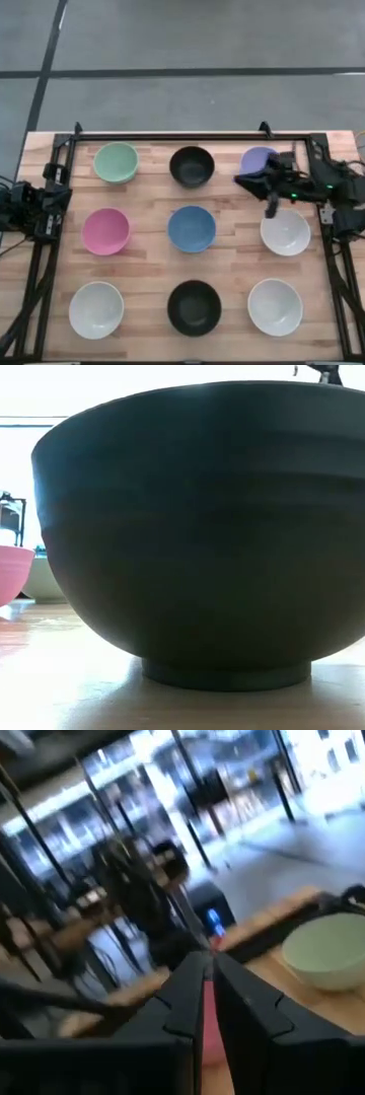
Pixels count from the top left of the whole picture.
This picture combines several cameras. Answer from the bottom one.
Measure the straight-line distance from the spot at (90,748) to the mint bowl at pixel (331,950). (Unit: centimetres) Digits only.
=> 400
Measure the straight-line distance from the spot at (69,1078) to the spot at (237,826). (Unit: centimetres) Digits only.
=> 462
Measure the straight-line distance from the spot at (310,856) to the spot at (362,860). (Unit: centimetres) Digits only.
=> 65
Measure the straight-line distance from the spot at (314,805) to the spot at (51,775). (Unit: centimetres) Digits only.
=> 341
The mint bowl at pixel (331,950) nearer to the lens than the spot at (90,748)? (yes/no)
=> Yes.
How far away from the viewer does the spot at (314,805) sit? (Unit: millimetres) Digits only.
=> 4495
